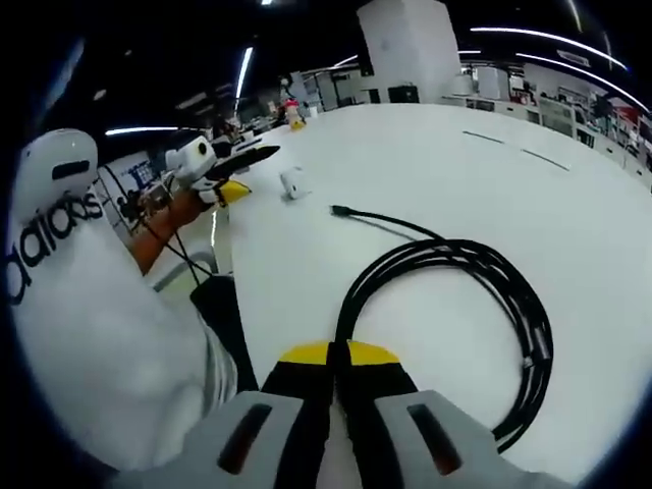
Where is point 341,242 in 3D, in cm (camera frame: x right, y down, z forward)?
(0.4, -0.5, 20.6)

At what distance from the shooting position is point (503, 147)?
12.92 inches

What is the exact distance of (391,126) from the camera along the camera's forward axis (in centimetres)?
58.5

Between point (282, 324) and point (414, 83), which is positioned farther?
point (414, 83)

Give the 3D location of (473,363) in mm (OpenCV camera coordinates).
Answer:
(80, 67, 94)

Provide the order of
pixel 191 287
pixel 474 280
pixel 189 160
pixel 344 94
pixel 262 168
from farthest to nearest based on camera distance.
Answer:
pixel 344 94 → pixel 262 168 → pixel 191 287 → pixel 189 160 → pixel 474 280

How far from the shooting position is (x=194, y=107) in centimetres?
390.4

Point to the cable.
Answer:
(448, 306)

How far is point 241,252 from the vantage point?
23.7cm

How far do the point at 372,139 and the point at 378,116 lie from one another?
1.524 ft

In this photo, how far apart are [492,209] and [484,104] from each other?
2.888m

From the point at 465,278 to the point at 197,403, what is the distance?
12.46 inches

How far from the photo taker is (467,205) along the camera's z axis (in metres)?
0.205

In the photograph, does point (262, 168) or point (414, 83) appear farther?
point (414, 83)

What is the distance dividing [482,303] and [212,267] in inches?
20.25

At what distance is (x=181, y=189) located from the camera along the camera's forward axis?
0.958 ft

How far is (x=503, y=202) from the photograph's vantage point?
7.63 inches

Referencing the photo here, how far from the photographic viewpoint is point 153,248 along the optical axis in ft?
0.885
